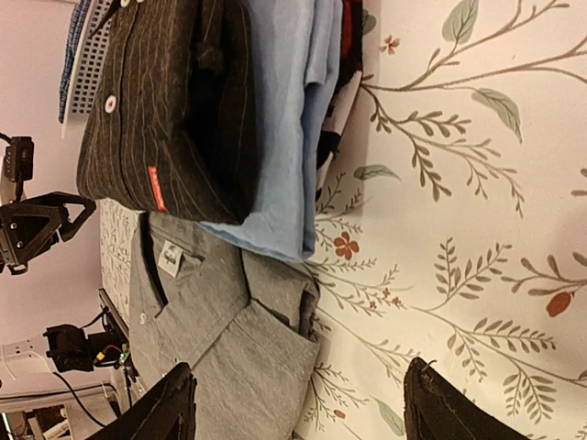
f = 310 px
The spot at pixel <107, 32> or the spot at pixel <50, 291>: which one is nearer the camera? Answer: The spot at pixel <107, 32>.
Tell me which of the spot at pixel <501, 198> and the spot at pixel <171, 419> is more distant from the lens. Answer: The spot at pixel <501, 198>.
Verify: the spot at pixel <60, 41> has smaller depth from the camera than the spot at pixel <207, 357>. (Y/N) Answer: N.
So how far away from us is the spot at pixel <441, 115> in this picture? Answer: ~11.6 cm.
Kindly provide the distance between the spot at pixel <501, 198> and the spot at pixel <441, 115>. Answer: ~4.2 cm.
